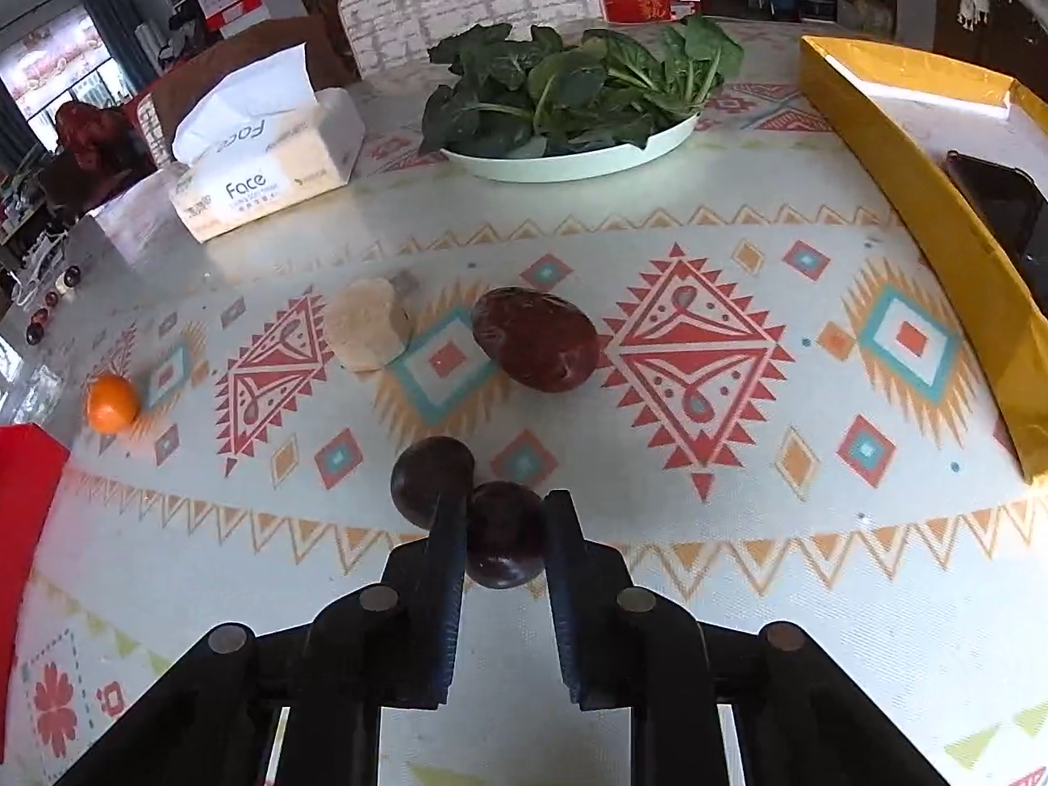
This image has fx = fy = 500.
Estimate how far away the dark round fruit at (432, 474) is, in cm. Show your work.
True span ≈ 2.8 cm
Opposite edges: (397, 508), (464, 444)
Apparent span = √((464 − 397)² + (508 − 444)²) = 93 px
Distance from the camera = focal length × true span / apparent span = 500 × 2.8 / 93 = 15.1 cm
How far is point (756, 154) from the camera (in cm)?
22.6
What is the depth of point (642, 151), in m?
0.223
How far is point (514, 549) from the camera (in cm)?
11.5
